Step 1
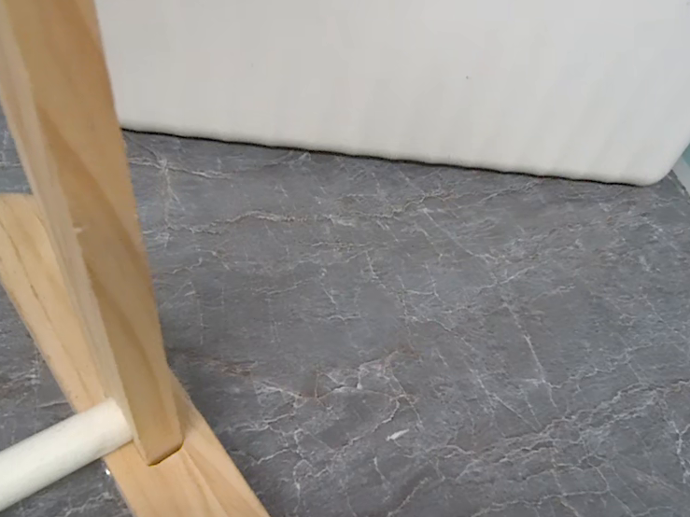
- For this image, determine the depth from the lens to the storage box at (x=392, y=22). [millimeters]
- approximately 271mm
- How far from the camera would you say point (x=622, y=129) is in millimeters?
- approximately 328mm
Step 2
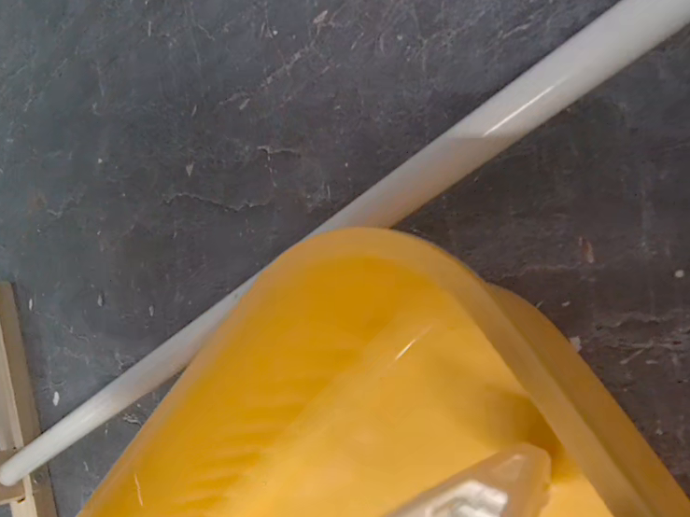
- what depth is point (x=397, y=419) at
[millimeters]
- approximately 203mm
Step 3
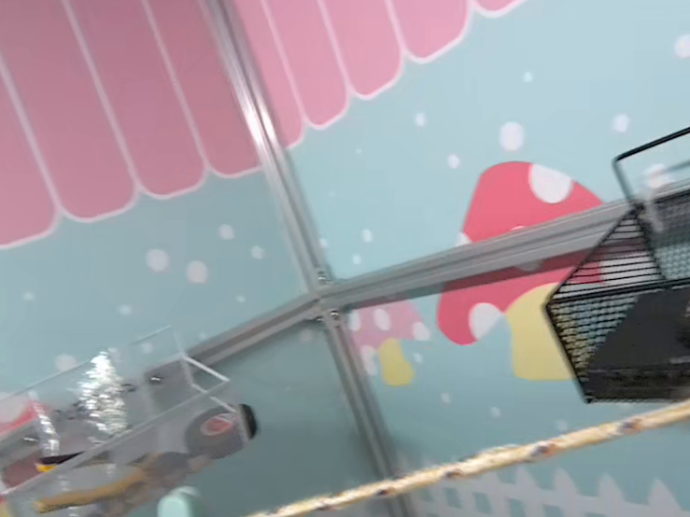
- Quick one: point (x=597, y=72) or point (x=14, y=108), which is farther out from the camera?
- point (x=14, y=108)
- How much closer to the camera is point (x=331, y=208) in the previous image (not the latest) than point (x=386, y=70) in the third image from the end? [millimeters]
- 53mm
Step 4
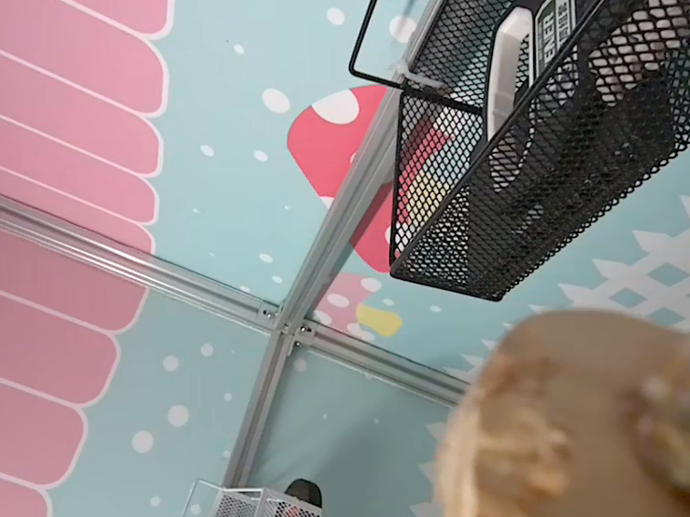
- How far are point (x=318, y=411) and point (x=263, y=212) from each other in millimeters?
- approximately 321mm
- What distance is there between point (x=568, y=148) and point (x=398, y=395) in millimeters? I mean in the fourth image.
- approximately 706mm
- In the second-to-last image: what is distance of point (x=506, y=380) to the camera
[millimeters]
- approximately 759mm
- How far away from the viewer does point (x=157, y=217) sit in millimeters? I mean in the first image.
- approximately 268mm
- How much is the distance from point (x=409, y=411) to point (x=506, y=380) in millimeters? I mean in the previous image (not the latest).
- approximately 207mm
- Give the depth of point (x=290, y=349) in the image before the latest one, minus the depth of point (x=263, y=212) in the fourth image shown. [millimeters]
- 184mm
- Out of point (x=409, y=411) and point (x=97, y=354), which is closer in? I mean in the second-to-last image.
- point (x=97, y=354)
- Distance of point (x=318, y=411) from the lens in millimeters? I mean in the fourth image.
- approximately 932mm
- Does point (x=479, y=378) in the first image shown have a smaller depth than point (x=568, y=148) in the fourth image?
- yes
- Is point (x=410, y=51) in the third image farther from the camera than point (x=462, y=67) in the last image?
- yes
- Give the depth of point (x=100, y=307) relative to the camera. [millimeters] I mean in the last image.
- approximately 899mm
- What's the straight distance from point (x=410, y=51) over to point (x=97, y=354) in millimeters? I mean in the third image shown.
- approximately 515mm
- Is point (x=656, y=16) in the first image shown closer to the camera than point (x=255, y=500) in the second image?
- no
